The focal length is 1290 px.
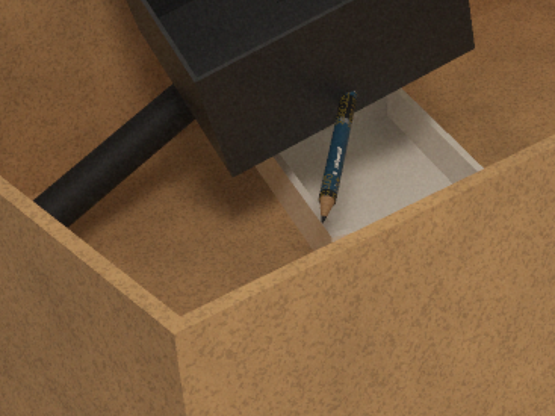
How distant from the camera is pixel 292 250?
749 millimetres

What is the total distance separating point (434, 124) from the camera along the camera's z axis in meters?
0.806

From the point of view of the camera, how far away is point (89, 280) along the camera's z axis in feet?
1.466

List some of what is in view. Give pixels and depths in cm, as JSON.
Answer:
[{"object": "pen", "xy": [336, 153], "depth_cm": 67.3}]

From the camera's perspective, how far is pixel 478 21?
3.317 ft

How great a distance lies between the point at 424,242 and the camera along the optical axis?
1.516ft

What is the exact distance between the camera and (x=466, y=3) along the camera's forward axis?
2.292ft
